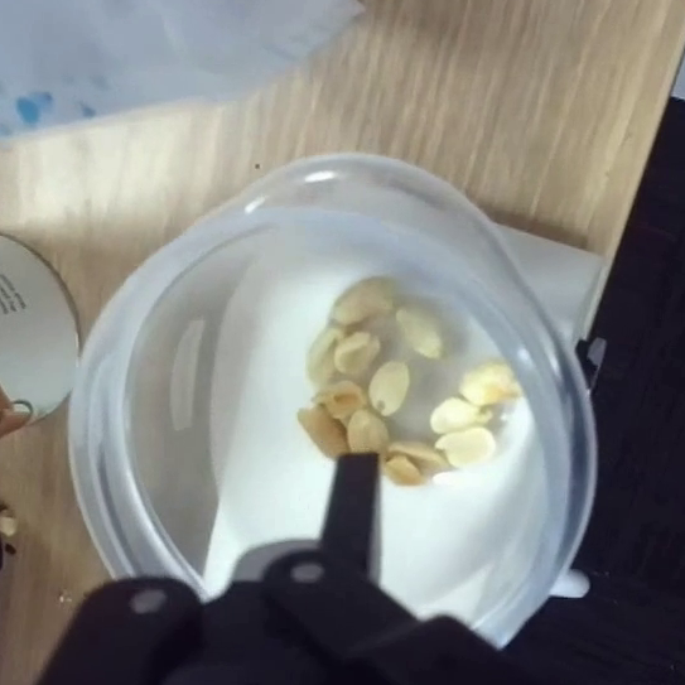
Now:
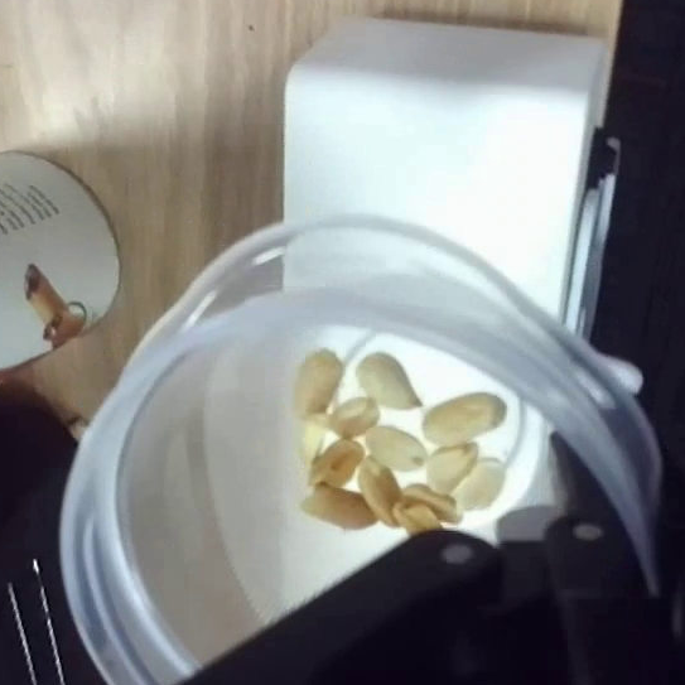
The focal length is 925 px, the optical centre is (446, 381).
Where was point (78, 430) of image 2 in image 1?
[4, 525]
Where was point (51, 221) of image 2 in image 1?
[14, 316]
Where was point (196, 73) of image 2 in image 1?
[194, 199]
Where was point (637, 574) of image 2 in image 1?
on the gripper
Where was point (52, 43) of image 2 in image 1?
[57, 138]
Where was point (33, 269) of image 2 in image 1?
out of view
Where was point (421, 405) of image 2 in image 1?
hidden
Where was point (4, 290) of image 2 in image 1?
out of view
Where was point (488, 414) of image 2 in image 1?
hidden
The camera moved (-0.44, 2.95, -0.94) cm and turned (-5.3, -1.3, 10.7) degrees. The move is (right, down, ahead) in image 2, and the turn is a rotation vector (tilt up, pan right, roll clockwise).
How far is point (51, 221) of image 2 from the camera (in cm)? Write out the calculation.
Same point in image 1: (14, 316)
Lens distortion: small
Without the rotation = (14, 316) rotated by (5.3, 1.3, -10.7) degrees = (24, 310)
Parallax in y = 310 − 221 = 89 px
Pixels from centre = 310 − 381 = -71 px
Depth = (focal length × move down − pixels from centre × move ahead) ÷ parallax = (925 × 2.95 − (-71) × (-0.94)) ÷ 89 = (2728.75 − 66.74) ÷ 89 = 2662.01 ÷ 89 = 29.9 cm
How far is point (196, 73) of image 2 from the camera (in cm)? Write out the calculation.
Same point in image 1: (194, 199)
Lens distortion: small
Without the rotation = (194, 199) rotated by (5.3, 1.3, -10.7) degrees = (174, 159)
Parallax in y = 159 − 73 = 86 px
Pixels from centre = 159 − 381 = -222 px
Depth = (focal length × move down − pixels from centre × move ahead) ÷ parallax = (925 × 2.95 − (-222) × (-0.94)) ÷ 86 = (2728.75 − 208.68) ÷ 86 = 2520.07 ÷ 86 = 29.3 cm
